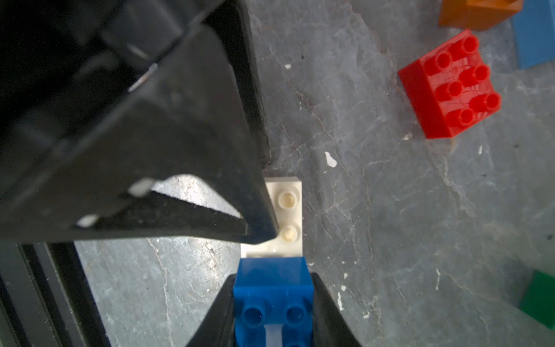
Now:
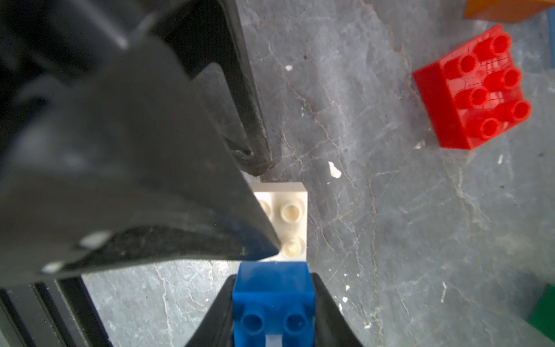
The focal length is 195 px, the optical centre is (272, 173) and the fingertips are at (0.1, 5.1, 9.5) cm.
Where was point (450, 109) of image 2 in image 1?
[431, 102]
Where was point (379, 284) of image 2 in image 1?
[376, 272]
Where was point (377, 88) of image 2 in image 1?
[367, 84]
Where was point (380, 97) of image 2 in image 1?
[370, 93]
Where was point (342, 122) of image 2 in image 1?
[336, 115]
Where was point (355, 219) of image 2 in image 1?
[351, 207]
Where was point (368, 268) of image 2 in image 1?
[365, 255]
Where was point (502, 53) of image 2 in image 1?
[472, 52]
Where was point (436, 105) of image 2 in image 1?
[420, 98]
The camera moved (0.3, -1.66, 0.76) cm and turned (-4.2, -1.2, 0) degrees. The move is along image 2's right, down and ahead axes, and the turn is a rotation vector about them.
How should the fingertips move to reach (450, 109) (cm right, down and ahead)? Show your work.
In image 1: (431, 102)
Lens distortion: small
With the camera's turn undone = (431, 102) rotated by (4.2, 1.2, 0) degrees = (443, 84)
Parallax in y = 84 - 109 = -25 px
Pixels from centre = 84 - 173 = -89 px
Depth = (focal length * move down - pixels from centre * move ahead) / parallax = (195 * (-1.66) - (-89) * 0.76) / (-25) = (-323.7 - (-67.64)) / (-25) = -256.06 / (-25) = 10.2 cm
Right of the camera ≈ 9.4 cm
Down from the camera ≈ -3.1 cm
From the fingertips = (right, down, depth) - fingertips = (9.4, -3.1, 10.2) - (0.1, 5.1, 9.5) = (9.3, -8.2, 0.7) cm
Between the fingers? no
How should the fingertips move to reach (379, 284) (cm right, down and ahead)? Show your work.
In image 1: (376, 272)
Lens distortion: small
With the camera's turn undone = (376, 272) rotated by (4.2, 1.2, 0) degrees = (378, 256)
Parallax in y = 256 - 284 = -28 px
Pixels from centre = 256 - 173 = 83 px
Depth = (focal length * move down - pixels from centre * move ahead) / parallax = (195 * (-1.66) - 83 * 0.76) / (-28) = (-323.7 - 63.08) / (-28) = -386.78 / (-28) = 13.8 cm
Right of the camera ≈ 7.6 cm
Down from the camera ≈ 7.4 cm
From the fingertips = (right, down, depth) - fingertips = (7.6, 7.4, 13.8) - (0.1, 5.1, 9.5) = (7.5, 2.3, 4.3) cm
Between the fingers? no
